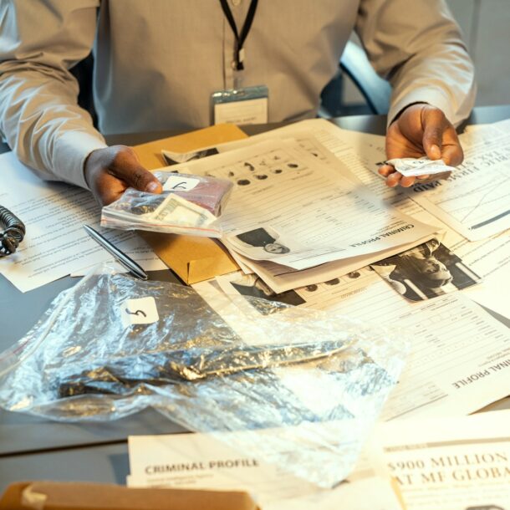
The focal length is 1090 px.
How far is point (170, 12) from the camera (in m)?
1.382
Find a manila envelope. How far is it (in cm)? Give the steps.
Pixel: (190, 247)
Edge pixels: (186, 134), (191, 283)
Size in the image = √((191 − 186)² + (283 − 134)²) = 149 px
Physical size ≈ 15.6 cm
Depth = focal length × physical size / size in the image = 1090 × 15.6 / 149 = 114.1 cm
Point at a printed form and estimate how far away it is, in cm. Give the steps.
Pixel: (302, 209)
Edge pixels: (174, 166), (430, 234)
Size in the image = √((430 − 174)² + (234 − 166)²) = 265 px
Physical size ≈ 29.1 cm
Depth = focal length × physical size / size in the image = 1090 × 29.1 / 265 = 119.7 cm
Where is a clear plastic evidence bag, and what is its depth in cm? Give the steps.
Pixel: (171, 206)
Edge pixels: (101, 216), (226, 199)
Size in the image = √((226 − 101)² + (216 − 199)²) = 126 px
Physical size ≈ 12.9 cm
Depth = focal length × physical size / size in the image = 1090 × 12.9 / 126 = 111.6 cm
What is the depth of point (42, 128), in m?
1.264
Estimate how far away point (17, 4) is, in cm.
130.9
